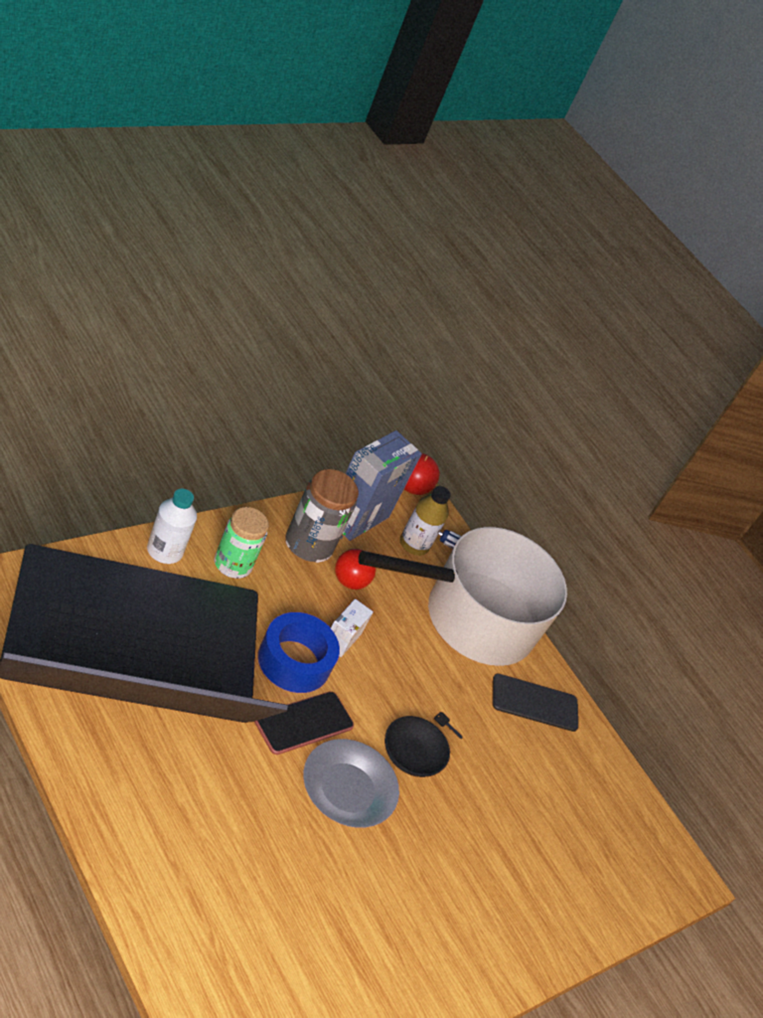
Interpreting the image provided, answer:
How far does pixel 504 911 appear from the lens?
186.0 cm

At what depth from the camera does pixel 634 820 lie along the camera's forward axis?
2048 mm

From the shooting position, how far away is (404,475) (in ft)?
7.28

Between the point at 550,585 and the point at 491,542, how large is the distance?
121 mm

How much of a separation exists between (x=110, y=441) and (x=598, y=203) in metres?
2.44

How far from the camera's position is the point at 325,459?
352.2cm

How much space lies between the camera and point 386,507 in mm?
2265

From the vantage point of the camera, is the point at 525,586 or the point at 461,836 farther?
the point at 525,586

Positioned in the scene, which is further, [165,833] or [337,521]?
[337,521]

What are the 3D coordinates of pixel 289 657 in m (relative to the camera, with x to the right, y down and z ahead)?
(-0.135, 0.219, 1.970)

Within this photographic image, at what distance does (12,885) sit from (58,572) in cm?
79.2

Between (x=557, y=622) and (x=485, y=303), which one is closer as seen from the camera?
(x=557, y=622)

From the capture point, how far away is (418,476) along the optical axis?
2326 millimetres

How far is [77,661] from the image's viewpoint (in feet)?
6.18

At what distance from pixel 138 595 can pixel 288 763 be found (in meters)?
0.34

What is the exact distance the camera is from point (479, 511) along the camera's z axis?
3.59 meters

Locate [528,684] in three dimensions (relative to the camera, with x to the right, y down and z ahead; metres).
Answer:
(0.236, 0.282, 2.151)
